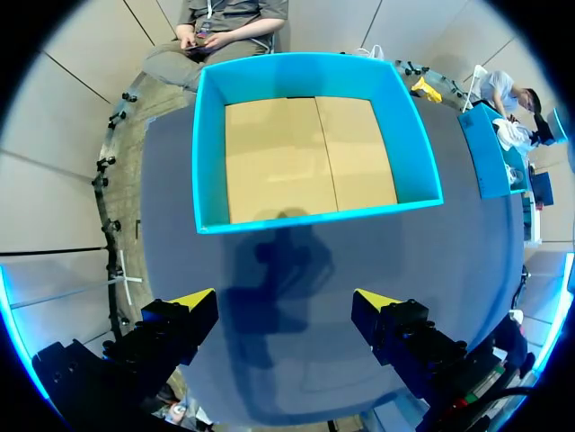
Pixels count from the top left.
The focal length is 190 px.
Prompt: Measured from the camera, is the spot at pixel (302,211) farther than the spot at pixel (216,165)? Yes or no?
Response: Yes.

Prompt: Which one is closer up, the spot at pixel (219,180) or the spot at pixel (271,111)?
Response: The spot at pixel (219,180).

Prompt: How far from the camera would you say the spot at pixel (427,119) is? A rough figure will do. Write numbers in words.
Response: Thirty-eight centimetres.

Prompt: How far away from the viewer does the spot at pixel (358,73) sit? A rough figure will do. Write numbers in words.
Response: Twenty-eight centimetres.

Prompt: Is the spot at pixel (226,165) in excess of 21 centimetres from the lens? Yes or no?
Response: Yes.

Prompt: If you stretched a string from the spot at pixel (358,73) straight to the spot at pixel (216,165), how long would it be? A rough figure will do. Write numbers in words.
Response: Thirty-four centimetres.

